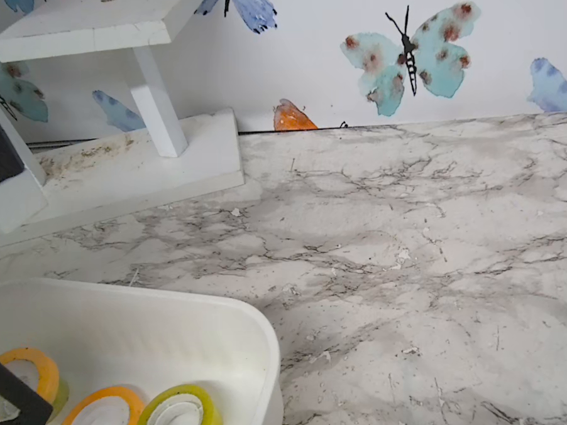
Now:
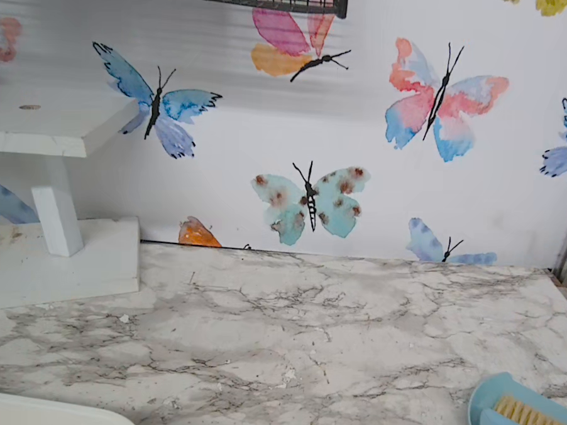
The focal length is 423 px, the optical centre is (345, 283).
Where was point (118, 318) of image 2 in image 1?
[230, 212]
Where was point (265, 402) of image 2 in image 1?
[381, 284]
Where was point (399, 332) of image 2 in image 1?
[524, 199]
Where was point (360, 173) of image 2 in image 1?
[468, 10]
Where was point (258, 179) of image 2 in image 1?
[348, 41]
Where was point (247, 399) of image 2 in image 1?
[363, 282]
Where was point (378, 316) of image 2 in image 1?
[497, 184]
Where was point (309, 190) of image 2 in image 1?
[407, 44]
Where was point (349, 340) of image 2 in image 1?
[466, 213]
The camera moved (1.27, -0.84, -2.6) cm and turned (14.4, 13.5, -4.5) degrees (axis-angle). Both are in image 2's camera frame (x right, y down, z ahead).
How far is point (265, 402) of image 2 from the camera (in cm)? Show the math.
Same point in image 1: (381, 284)
Lens distortion: small, but non-square pixels can throw off triangulation
Estimated depth ≈ 34.8 cm
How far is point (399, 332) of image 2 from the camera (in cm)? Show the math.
Same point in image 1: (524, 199)
Lens distortion: small, but non-square pixels can throw off triangulation
Estimated depth ≈ 44.3 cm
